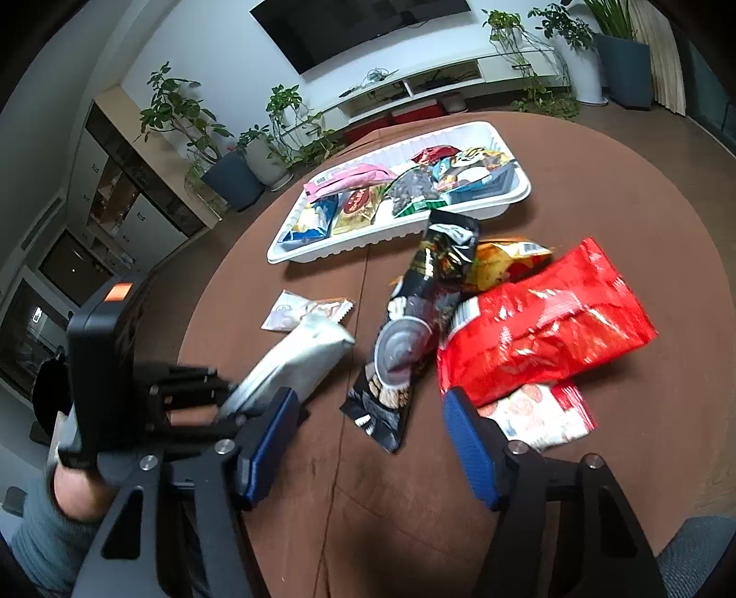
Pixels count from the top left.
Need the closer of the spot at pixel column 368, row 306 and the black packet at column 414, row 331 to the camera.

black packet at column 414, row 331

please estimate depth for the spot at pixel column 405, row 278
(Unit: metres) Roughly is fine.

0.16

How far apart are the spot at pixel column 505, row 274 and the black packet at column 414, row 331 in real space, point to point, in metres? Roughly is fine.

0.08

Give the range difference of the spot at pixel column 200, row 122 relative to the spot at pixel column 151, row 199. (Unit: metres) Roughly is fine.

-0.69

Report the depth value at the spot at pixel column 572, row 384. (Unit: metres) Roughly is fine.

0.12

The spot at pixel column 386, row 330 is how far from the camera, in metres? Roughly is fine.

0.16

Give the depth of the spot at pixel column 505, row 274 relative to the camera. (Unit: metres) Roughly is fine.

0.17

